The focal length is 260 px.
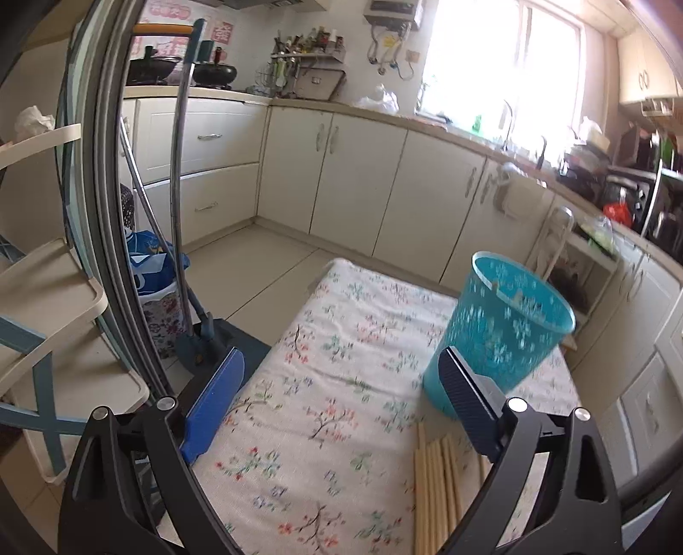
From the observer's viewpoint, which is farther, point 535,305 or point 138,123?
point 138,123

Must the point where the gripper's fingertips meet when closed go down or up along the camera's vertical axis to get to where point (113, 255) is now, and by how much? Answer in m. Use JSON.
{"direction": "up", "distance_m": 0.070}

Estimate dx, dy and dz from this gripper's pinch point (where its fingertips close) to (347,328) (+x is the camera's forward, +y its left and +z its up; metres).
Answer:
(0.218, -0.011, -0.034)

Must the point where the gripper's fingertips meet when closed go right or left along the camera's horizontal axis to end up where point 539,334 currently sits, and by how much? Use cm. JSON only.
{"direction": "right", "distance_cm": 16.5}

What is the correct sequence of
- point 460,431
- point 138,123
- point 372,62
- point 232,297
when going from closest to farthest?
point 460,431 < point 138,123 < point 232,297 < point 372,62

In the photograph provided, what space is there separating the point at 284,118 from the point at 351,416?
1407 millimetres

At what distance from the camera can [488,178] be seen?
0.96 metres

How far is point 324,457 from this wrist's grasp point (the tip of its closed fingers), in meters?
0.14

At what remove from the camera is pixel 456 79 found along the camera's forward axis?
1.22m

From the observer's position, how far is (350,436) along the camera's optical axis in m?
0.22

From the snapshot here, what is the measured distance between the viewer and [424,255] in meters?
1.26

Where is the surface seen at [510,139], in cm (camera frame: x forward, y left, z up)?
(122.0, -106.9, 86.1)

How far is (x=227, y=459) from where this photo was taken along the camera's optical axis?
6.47 inches

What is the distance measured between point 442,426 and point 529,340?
5.54 inches

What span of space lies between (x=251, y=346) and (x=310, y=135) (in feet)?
3.38

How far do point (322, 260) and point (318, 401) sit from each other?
1.16 m

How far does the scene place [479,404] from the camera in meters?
0.07

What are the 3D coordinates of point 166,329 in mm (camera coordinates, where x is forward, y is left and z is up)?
(616, 488, -148)

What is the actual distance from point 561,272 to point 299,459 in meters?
1.30

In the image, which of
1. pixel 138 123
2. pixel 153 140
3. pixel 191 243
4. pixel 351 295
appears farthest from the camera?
pixel 191 243

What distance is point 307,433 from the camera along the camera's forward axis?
0.21 meters

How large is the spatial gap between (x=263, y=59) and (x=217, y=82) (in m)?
0.70

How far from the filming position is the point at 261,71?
4.687 feet

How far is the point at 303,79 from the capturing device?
1402mm

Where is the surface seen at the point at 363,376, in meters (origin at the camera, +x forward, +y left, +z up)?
(0.286, -0.028, -0.114)

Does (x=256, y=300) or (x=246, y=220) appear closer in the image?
(x=256, y=300)

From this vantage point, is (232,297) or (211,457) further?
(232,297)
